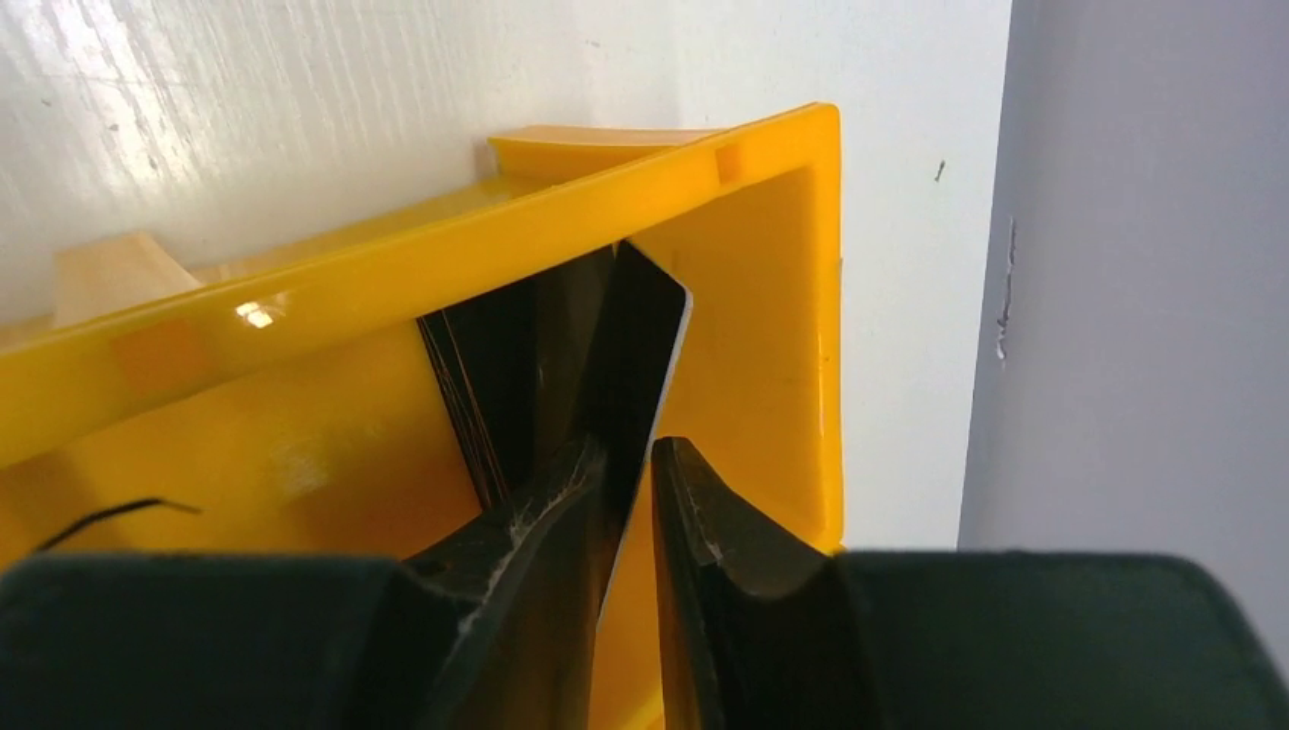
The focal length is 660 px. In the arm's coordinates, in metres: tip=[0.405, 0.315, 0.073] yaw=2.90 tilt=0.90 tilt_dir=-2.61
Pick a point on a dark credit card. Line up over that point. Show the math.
Dark credit card: at (639, 344)
Going straight down, the gripper lands at: (534, 399)
Gap right in the picture ≈ -0.005 m, ignoring height (the point only appears right of the landing spot because of the viewpoint)
Gap up in the picture ≈ 0.025 m
Picture right, in the arm's axes = (cos(yaw), sin(yaw)) = (cos(2.90), sin(2.90)) = (-0.971, 0.239)
Picture up, in the arm's axes = (-sin(yaw), cos(yaw)) = (-0.239, -0.971)
Move = gap right * picture right + gap up * picture up = -0.005 * (-0.971, 0.239) + 0.025 * (-0.239, -0.971) = (-0.001, -0.025) m
New position = tip + move = (0.405, 0.315) + (-0.001, -0.025) = (0.404, 0.290) m
Length of the move = sqrt((-0.001)^2 + (-0.025)^2) = 0.025 m
Lined up to begin with (within 0.02 m)? 0.025 >= 0.02, so no
